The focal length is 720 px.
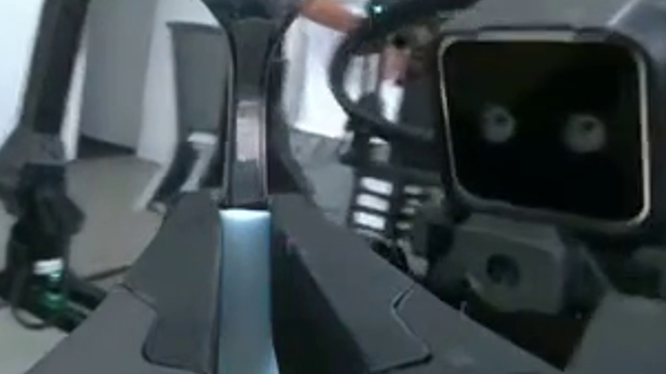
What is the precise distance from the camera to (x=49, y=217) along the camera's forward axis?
68.9cm

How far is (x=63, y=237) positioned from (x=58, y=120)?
0.122 metres

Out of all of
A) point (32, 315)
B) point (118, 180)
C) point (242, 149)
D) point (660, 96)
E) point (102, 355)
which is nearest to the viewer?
point (102, 355)

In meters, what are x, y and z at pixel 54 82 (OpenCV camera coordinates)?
(-0.288, -0.106, 0.704)

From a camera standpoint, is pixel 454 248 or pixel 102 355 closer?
pixel 102 355

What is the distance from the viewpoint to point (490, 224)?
0.565 feet

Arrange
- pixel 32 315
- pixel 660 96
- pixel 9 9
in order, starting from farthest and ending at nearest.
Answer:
pixel 9 9, pixel 32 315, pixel 660 96

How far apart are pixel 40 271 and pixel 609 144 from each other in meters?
0.659

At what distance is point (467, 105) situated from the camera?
17.1 centimetres

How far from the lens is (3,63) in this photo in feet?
12.134

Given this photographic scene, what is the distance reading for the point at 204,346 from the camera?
0.065 m

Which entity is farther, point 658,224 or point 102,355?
point 658,224

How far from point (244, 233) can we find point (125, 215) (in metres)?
3.541

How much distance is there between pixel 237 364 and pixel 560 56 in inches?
3.85

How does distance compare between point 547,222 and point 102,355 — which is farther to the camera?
point 547,222

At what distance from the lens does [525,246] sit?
0.164 metres

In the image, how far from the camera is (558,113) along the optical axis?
161 millimetres

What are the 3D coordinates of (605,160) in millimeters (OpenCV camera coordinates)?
(54, -6, 160)

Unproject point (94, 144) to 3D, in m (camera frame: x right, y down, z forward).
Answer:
(-1.553, -0.264, 4.507)

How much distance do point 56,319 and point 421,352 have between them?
706mm

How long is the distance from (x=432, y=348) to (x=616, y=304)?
3.18 inches

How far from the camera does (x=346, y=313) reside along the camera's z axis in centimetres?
7.2

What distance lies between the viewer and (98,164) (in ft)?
14.055
